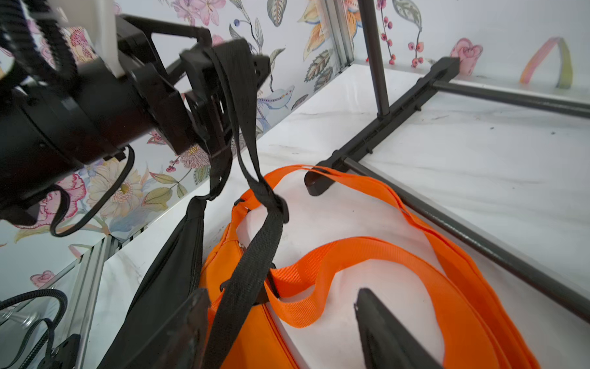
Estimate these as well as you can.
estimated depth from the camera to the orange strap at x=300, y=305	204 mm
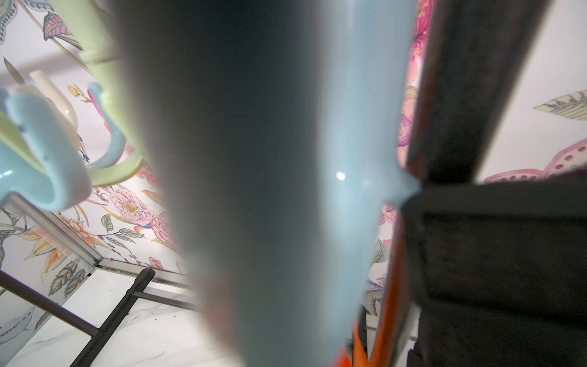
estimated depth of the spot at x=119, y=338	480 mm
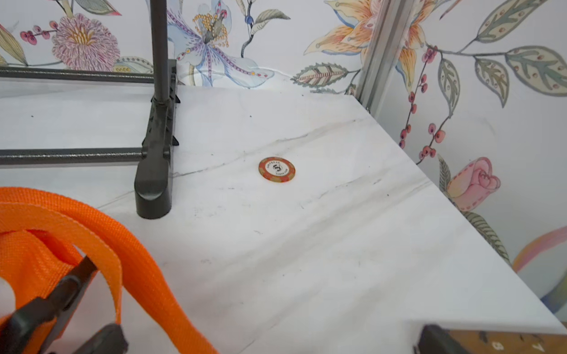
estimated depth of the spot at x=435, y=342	91 mm
